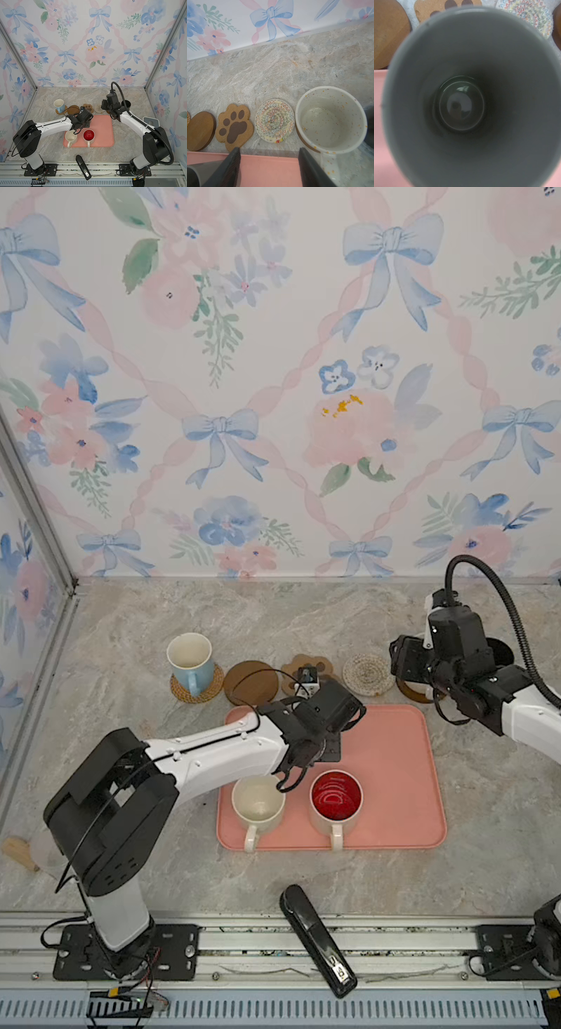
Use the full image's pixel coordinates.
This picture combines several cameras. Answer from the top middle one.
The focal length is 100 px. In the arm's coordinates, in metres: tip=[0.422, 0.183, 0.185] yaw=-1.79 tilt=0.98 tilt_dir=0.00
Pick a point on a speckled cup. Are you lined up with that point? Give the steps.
Speckled cup: at (329, 119)
Going straight down, the gripper lands at: (290, 152)
Offset right in the picture ≈ 0.092 m
Offset up in the picture ≈ 0.057 m
Picture right, in the arm's axes = (cos(yaw), sin(yaw)) = (cos(-1.79), sin(-1.79)) = (-0.217, -0.976)
Picture up, in the arm's axes = (-sin(yaw), cos(yaw)) = (0.976, -0.217)
Move = offset right * picture right + offset up * picture up = 0.092 * (-0.217, -0.976) + 0.057 * (0.976, -0.217) = (0.036, -0.102) m
Goal = tip + move = (0.422, 0.183) + (0.036, -0.102) = (0.458, 0.081) m
Distance to move = sqrt(0.036^2 + (-0.102)^2) = 0.108 m
Lined up (within 0.02 m)? 0.108 >= 0.02, so no
